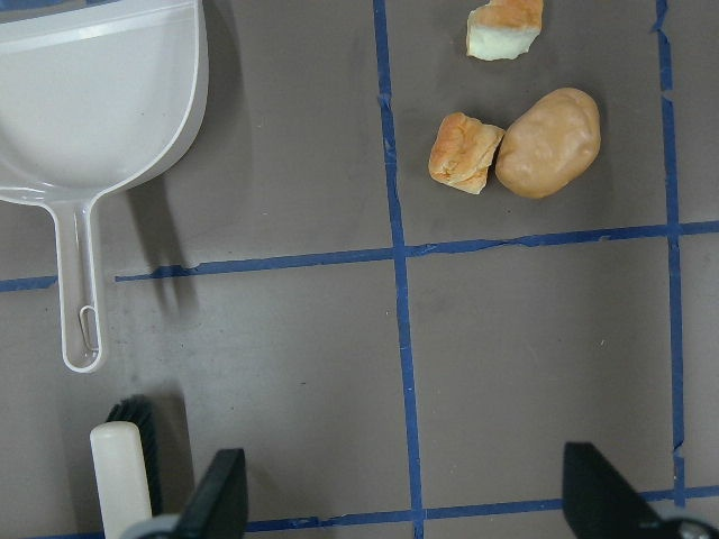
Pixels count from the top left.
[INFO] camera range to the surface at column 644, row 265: 45.1 cm
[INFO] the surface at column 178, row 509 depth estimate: 47.5 cm
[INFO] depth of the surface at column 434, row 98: 44.1 cm
